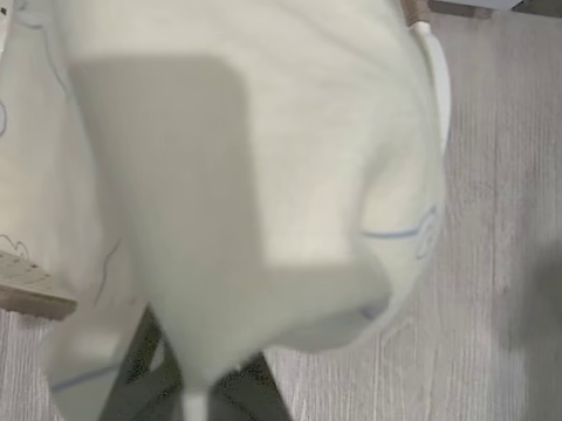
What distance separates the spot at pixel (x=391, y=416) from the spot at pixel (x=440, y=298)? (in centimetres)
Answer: 9.8 cm.
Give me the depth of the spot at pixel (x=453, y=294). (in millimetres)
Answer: 470 mm.
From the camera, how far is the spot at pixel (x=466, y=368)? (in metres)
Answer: 0.464 m.
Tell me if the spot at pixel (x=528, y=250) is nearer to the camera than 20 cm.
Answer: No.
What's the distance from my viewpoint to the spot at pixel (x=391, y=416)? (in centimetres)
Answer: 44.5 cm.
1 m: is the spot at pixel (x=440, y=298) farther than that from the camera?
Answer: No.
